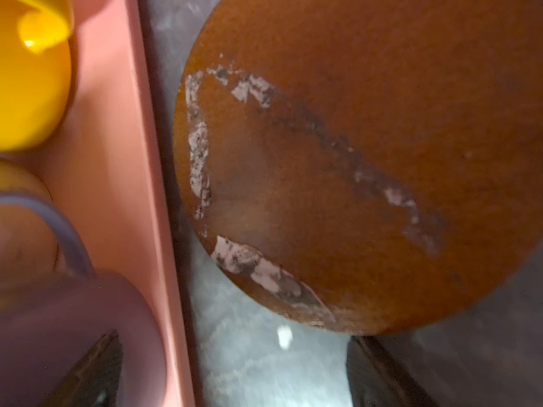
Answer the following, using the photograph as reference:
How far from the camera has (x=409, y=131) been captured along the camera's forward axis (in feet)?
0.261

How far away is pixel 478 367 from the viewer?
91 millimetres

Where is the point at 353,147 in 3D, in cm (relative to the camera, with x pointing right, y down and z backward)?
(2.1, -1.4, -8.5)

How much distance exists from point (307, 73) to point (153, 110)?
7.1 cm

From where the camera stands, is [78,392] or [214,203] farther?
[214,203]

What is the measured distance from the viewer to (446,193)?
0.078 meters

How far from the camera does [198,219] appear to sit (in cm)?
10.9

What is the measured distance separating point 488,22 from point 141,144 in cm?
11.2

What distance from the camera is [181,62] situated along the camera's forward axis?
12.0cm

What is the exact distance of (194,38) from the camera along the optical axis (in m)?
0.116

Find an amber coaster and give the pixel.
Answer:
(378, 119)

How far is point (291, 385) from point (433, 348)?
1.81 inches

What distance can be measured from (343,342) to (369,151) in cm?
5.6

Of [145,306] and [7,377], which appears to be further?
[145,306]

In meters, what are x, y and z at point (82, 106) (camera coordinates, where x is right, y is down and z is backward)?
(-0.098, -0.047, -0.146)

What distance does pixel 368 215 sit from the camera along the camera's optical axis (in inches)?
3.34

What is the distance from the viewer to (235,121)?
0.325 feet

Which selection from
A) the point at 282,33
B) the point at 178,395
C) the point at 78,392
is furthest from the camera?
the point at 178,395
